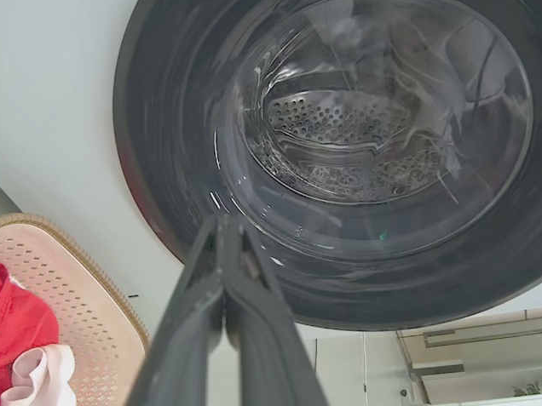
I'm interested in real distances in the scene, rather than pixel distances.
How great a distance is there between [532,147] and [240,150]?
0.893ft

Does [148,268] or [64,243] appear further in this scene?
[148,268]

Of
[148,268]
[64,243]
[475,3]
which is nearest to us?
[475,3]

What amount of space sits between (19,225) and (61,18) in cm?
20.5

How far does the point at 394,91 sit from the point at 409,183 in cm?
11.1

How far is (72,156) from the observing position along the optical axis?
1.478 feet

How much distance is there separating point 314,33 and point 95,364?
18.80 inches

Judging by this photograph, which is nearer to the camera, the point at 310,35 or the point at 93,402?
the point at 310,35

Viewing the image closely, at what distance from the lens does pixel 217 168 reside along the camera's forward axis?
0.447 meters

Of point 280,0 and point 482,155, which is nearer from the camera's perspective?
point 280,0

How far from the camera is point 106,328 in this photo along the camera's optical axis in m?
0.506

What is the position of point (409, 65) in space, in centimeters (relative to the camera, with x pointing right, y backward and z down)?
(12.9, -40.8, -13.0)

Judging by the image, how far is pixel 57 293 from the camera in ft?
1.563

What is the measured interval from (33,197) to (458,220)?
0.504 meters

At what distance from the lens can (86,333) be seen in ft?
1.680

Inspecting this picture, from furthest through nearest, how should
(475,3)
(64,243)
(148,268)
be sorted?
1. (148,268)
2. (64,243)
3. (475,3)

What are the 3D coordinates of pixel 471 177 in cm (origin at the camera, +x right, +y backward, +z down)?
(20.4, -44.8, -2.6)

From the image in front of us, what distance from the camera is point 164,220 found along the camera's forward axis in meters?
0.452

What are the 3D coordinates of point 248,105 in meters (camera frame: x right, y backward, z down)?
(-0.024, -0.435, -0.101)

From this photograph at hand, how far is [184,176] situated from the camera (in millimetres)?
434

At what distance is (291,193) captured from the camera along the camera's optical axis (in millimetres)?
510

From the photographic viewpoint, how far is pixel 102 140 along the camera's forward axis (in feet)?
1.422

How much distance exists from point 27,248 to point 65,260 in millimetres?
41
